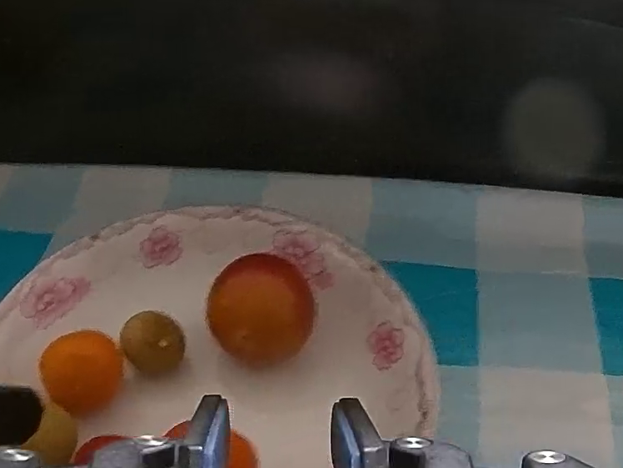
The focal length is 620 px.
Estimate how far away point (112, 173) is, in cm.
35.0
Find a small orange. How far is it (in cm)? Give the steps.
Position in the image: (82, 368)
Edges: (70, 333), (96, 411)
Apparent size = √((96 - 70)² + (411 - 333)²) = 82 px
Actual size ≈ 3.2 cm
Depth = focal length × actual size / apparent size = 620 × 3.2 / 82 = 24.2 cm
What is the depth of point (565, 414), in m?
0.226
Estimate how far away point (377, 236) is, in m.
0.301
